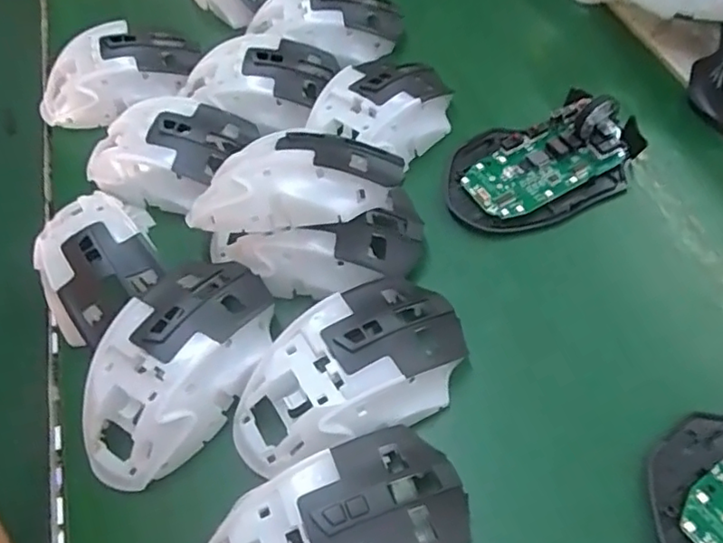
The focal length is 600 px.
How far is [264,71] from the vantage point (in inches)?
14.73

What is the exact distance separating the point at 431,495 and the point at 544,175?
0.189m

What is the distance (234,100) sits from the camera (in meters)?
0.374

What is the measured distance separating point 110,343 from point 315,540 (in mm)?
133

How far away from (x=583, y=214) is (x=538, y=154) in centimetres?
4.4

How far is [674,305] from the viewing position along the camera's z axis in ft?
0.961

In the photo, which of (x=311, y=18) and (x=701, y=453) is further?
(x=311, y=18)

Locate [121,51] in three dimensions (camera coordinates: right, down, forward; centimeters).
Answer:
(-16.1, -14.8, 40.3)

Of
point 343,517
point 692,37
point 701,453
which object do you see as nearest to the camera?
point 343,517

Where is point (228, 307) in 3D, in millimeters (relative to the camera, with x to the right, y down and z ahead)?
(-64, 17, 286)

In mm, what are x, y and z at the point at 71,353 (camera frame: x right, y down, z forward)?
(-157, 44, 323)

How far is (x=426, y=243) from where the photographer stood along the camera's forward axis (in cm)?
31.5

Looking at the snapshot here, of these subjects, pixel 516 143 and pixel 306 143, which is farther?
pixel 516 143

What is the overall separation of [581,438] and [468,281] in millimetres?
93

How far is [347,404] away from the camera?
0.827 feet

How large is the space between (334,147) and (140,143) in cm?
13.2

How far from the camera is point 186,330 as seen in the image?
0.274m

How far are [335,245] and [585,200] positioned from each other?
0.142 metres

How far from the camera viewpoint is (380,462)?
236 millimetres

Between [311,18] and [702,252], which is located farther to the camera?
[311,18]

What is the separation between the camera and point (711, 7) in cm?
34.7

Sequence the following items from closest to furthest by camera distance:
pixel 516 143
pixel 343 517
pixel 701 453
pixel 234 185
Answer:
1. pixel 343 517
2. pixel 701 453
3. pixel 234 185
4. pixel 516 143

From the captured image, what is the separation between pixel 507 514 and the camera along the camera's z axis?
252mm
